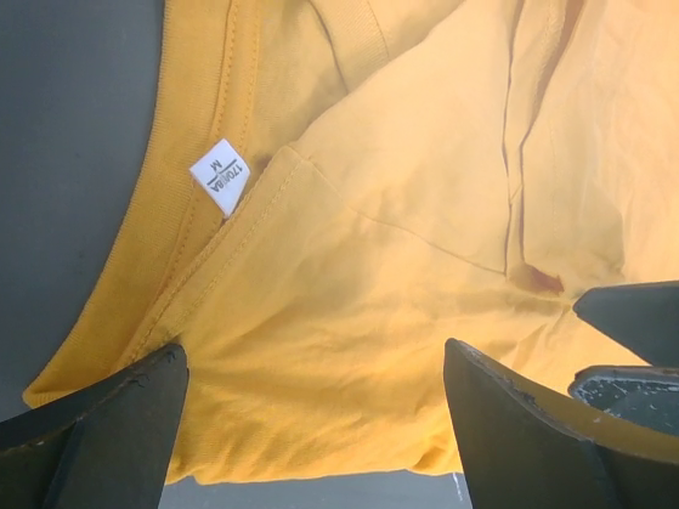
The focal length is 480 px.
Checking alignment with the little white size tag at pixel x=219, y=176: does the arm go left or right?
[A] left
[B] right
A
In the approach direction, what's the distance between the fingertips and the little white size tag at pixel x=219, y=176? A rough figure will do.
2 cm
